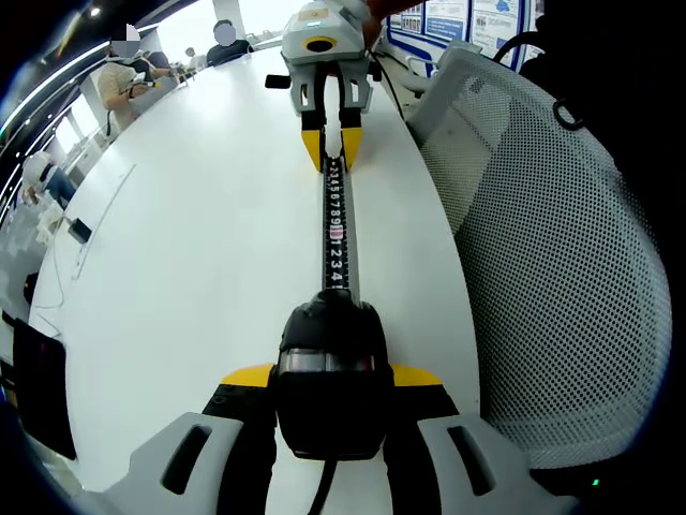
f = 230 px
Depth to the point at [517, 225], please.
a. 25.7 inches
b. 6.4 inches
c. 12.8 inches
b. 6.4 inches
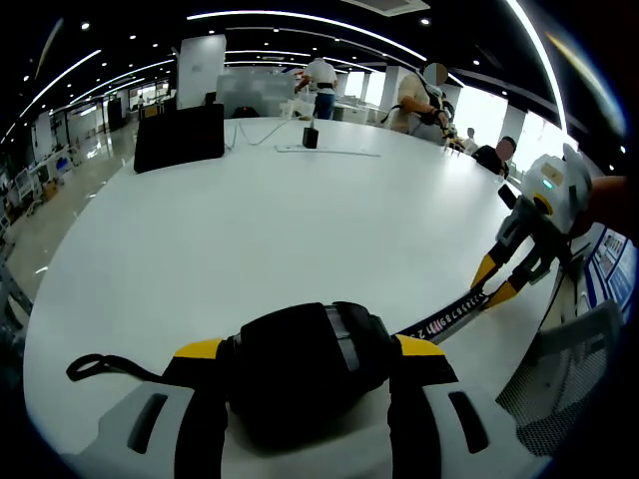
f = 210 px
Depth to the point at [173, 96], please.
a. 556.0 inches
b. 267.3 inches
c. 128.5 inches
c. 128.5 inches
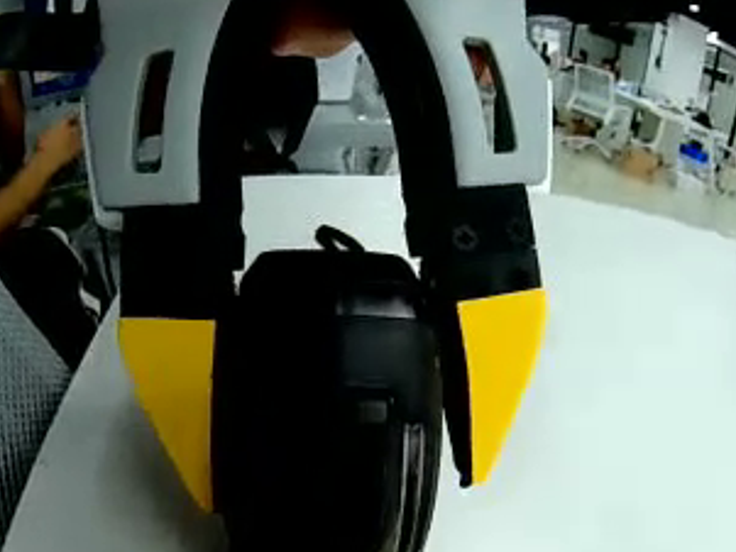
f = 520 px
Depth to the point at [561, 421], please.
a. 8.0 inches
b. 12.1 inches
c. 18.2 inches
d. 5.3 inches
a. 8.0 inches
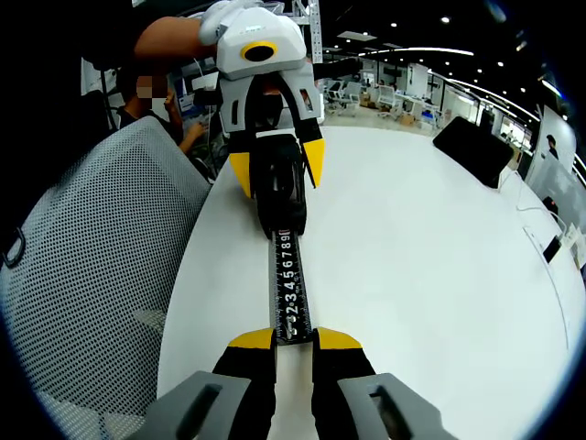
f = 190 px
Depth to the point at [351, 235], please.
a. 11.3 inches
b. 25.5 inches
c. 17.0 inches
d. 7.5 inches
d. 7.5 inches
